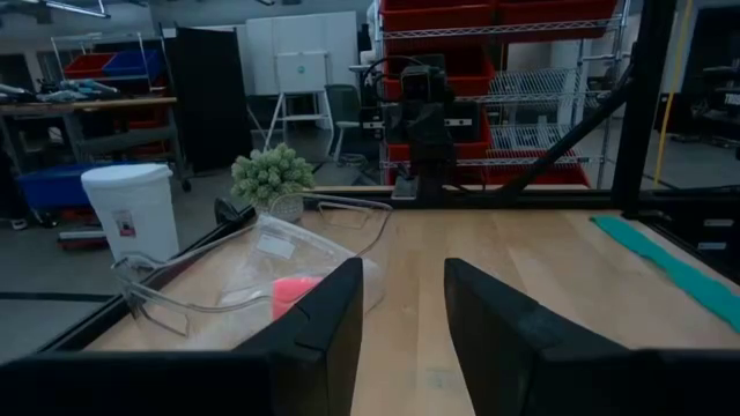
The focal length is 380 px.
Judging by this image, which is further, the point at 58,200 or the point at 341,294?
the point at 58,200

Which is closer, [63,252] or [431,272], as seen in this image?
[431,272]

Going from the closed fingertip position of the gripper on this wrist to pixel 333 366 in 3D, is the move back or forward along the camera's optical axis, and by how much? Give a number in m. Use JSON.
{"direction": "back", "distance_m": 0.048}

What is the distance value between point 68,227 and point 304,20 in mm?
3491

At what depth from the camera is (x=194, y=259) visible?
0.584 metres

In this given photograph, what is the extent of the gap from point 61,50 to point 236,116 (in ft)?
6.843

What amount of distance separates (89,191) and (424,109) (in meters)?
2.269

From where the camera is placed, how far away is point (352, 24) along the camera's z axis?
4729 millimetres

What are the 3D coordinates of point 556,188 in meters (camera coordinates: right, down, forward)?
(0.389, -0.048, 0.785)

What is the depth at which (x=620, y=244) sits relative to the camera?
1.873ft

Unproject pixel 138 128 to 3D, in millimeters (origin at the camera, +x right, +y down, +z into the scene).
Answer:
(-2278, -804, 3605)

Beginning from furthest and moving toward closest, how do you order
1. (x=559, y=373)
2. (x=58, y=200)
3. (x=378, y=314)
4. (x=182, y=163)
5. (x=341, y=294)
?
(x=182, y=163) → (x=58, y=200) → (x=378, y=314) → (x=341, y=294) → (x=559, y=373)

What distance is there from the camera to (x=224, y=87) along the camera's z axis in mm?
4479

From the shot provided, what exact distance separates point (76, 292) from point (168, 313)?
2.183 m

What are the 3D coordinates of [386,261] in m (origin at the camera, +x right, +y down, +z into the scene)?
(0.021, 0.074, 0.554)

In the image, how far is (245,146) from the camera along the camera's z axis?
4.735 meters

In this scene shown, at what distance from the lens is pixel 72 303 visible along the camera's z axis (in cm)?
199.5

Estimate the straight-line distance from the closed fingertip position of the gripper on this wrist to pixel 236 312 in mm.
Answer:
306

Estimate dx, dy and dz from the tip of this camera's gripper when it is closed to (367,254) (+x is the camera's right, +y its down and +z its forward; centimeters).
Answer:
(-1.8, 4.8, 46.9)

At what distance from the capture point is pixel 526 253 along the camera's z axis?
1.822 ft

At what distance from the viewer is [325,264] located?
1.483 ft

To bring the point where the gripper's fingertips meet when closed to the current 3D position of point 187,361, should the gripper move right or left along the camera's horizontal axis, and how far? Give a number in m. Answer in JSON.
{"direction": "left", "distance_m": 0.027}

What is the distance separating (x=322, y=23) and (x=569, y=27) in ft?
11.604

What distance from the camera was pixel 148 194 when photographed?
216.9 cm

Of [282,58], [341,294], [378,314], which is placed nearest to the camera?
[341,294]

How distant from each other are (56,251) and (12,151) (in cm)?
88.3

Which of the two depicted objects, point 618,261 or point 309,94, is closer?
point 618,261
